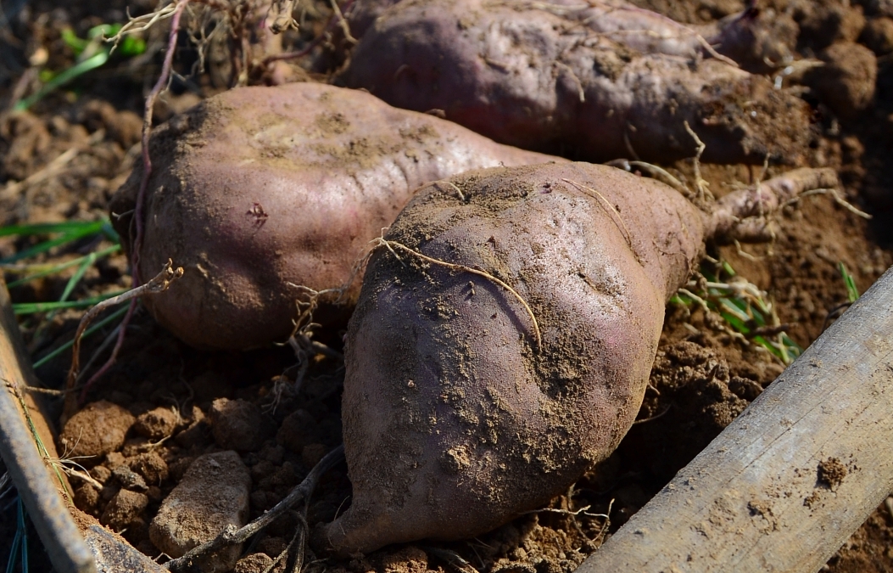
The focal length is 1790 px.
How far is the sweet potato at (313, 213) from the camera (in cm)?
55.7
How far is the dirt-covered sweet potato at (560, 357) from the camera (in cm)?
50.3
